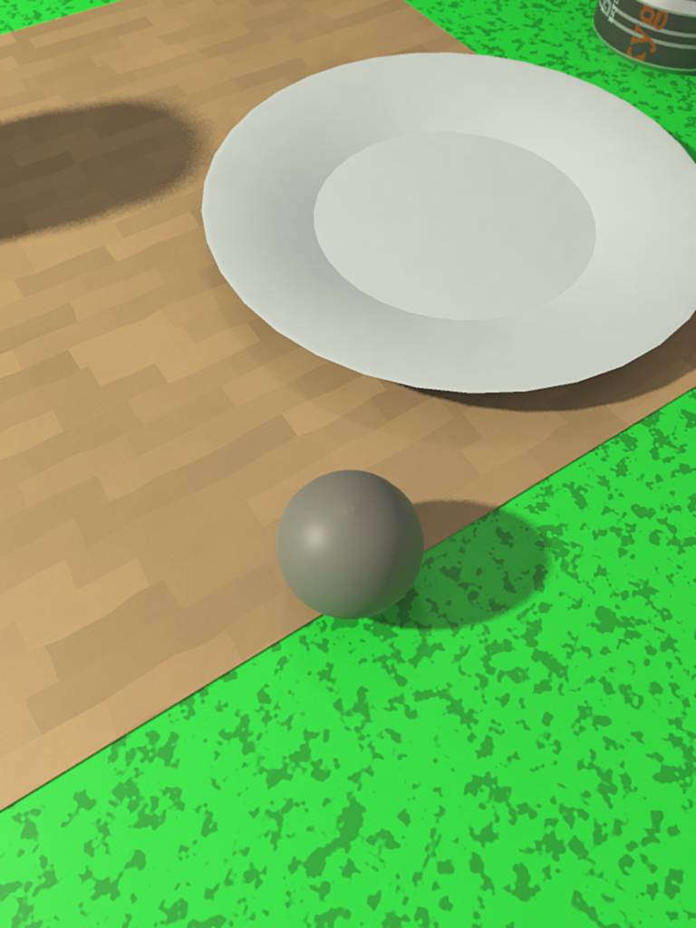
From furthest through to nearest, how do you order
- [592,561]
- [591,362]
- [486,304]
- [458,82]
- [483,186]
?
[458,82] → [483,186] → [486,304] → [591,362] → [592,561]

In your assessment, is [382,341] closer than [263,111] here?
Yes

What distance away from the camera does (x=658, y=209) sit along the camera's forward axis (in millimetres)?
298

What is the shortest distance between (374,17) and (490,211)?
7.00 inches

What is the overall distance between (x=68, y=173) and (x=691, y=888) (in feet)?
1.168

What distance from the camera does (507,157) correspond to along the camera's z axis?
12.95 inches

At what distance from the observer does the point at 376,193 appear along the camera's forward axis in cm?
31.5

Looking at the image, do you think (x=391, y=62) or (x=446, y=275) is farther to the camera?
(x=391, y=62)

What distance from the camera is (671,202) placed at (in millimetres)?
298

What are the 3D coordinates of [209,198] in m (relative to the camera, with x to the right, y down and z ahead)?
(-0.057, -0.109, 0.292)

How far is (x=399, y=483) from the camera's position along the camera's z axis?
0.789ft

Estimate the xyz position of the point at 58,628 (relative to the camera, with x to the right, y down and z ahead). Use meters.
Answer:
(-0.087, 0.049, 0.213)

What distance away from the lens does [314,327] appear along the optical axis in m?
0.258

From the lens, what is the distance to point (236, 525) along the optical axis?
0.232m

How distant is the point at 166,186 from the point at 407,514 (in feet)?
0.704

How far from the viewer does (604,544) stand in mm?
230

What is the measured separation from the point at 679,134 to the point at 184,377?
10.69 inches

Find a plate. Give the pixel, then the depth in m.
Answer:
[457, 222], 0.305 m
